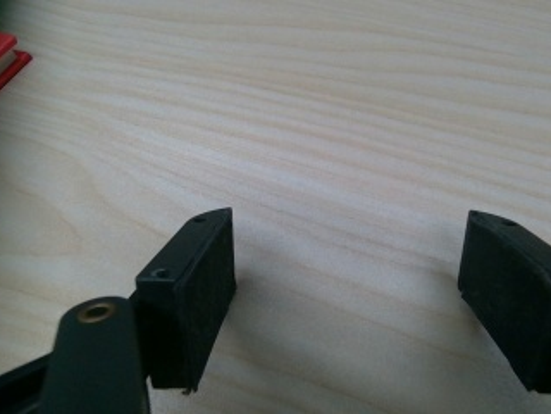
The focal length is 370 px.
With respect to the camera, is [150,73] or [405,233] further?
[150,73]

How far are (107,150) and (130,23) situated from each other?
7.5cm

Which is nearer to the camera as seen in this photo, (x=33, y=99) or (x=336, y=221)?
(x=336, y=221)

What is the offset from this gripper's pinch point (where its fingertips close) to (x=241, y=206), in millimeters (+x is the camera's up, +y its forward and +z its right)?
(9, 9, -30)

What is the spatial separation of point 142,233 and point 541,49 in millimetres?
174

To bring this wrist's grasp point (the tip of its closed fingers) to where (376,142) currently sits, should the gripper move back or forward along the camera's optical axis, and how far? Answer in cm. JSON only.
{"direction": "forward", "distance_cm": 1.8}

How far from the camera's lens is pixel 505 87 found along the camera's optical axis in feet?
0.454

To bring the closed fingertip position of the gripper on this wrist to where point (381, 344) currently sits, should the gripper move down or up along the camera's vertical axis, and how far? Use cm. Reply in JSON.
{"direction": "down", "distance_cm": 2.7}

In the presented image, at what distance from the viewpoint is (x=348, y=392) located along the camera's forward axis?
0.294 ft

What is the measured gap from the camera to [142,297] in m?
0.066

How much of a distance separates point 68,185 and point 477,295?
127mm

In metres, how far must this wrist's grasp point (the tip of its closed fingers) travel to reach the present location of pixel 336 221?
0.005

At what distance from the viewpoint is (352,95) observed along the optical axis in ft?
0.465

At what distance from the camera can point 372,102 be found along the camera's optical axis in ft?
0.457

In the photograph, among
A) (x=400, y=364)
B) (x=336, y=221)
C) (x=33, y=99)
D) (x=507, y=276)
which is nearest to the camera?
(x=507, y=276)

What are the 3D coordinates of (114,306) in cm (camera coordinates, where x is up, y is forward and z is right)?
(-1.7, 6.5, -2.7)

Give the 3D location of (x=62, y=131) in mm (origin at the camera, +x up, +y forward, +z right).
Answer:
(27, 142, -76)

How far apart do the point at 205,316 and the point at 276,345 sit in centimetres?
2.9

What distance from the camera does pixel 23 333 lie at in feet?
0.343

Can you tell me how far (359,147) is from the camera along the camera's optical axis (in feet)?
0.422

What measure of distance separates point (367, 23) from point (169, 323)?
0.155 m

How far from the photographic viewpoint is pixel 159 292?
6.5 cm

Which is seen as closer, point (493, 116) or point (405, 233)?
point (405, 233)

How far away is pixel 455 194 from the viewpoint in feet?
0.379

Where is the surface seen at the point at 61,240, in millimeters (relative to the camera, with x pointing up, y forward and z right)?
(-10, 119, -64)

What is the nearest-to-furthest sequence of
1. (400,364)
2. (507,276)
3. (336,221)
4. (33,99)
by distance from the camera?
(507,276), (400,364), (336,221), (33,99)

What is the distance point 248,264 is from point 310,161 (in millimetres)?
42
